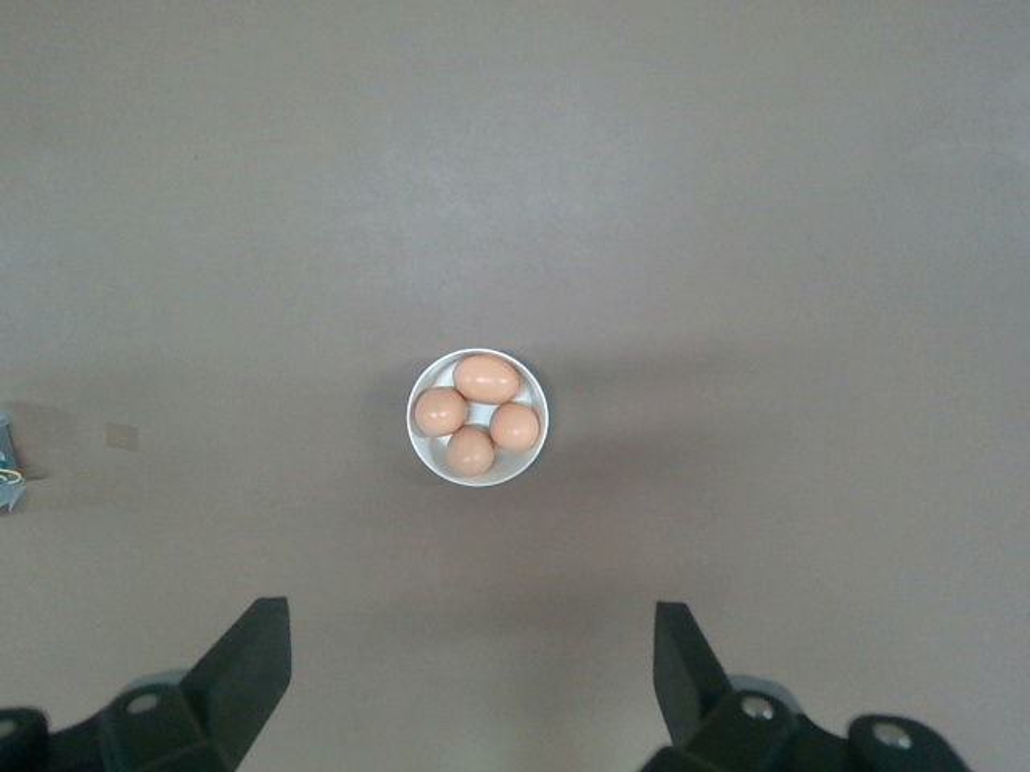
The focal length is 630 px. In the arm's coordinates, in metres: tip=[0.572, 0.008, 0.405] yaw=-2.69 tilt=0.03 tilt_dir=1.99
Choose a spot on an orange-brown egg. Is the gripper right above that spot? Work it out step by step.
Orange-brown egg: pixel (512, 425)
Where the gripper would land: (502, 394)
Gap right in the image ≈ 0.008 m
Gap up in the image ≈ -0.026 m
Image right, in the arm's axes = (cos(yaw), sin(yaw)) = (cos(-2.69), sin(-2.69)) = (-0.900, -0.436)
Image up, in the arm's axes = (-sin(yaw), cos(yaw)) = (0.436, -0.900)
Move = gap right · image right + gap up · image up = 0.008 · (-0.900, -0.436) + (-0.026) · (0.436, -0.900) = (-0.019, 0.020) m
New position = tip + move = (0.572, 0.008) + (-0.019, 0.020) = (0.553, 0.028) m
Distance to move = √((-0.019)² + 0.020²) = 0.028 m
Lined up (within 0.02 m)? 0.028 ≥ 0.02, so no
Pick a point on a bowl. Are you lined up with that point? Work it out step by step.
Bowl: pixel (509, 465)
Where the gripper would land: (502, 394)
Gap right in the image ≈ 0.005 m
Gap up in the image ≈ -0.063 m
Image right, in the arm's axes = (cos(yaw), sin(yaw)) = (cos(-2.69), sin(-2.69)) = (-0.900, -0.436)
Image up, in the arm's axes = (-sin(yaw), cos(yaw)) = (0.436, -0.900)
Move = gap right · image right + gap up · image up = 0.005 · (-0.900, -0.436) + (-0.063) · (0.436, -0.900) = (-0.032, 0.055) m
New position = tip + move = (0.572, 0.008) + (-0.032, 0.055) = (0.540, 0.063) m
Distance to move = √((-0.032)² + 0.055²) = 0.064 m
Lined up (within 0.02 m)? 0.064 ≥ 0.02, so no
